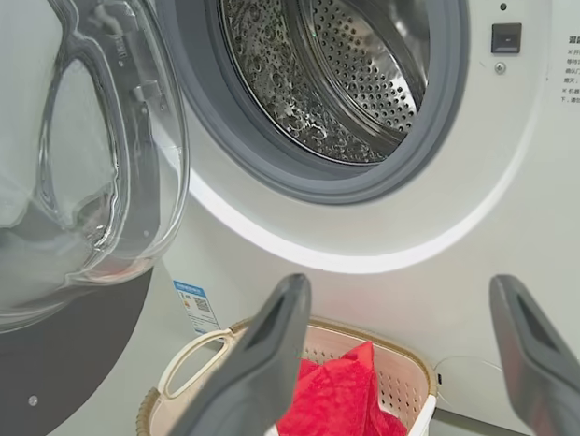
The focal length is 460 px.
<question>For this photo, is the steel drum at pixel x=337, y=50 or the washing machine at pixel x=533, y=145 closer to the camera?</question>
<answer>the washing machine</answer>
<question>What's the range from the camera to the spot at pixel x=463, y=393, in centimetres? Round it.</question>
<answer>around 49cm</answer>
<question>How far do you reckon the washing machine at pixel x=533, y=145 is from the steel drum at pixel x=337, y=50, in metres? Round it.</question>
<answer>around 0.56m</answer>
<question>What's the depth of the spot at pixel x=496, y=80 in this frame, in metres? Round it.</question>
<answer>around 0.35m</answer>
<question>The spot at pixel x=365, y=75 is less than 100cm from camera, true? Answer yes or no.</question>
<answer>yes</answer>
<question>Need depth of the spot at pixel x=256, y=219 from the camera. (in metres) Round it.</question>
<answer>around 0.57m</answer>
